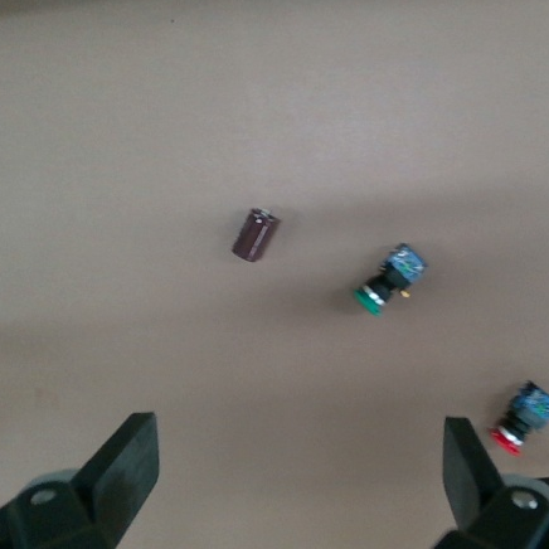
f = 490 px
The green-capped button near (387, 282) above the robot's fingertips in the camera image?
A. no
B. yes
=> B.
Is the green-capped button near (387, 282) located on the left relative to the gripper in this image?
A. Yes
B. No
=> B.
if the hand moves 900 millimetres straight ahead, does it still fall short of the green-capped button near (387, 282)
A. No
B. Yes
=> A.
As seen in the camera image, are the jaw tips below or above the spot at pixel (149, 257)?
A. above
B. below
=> B.
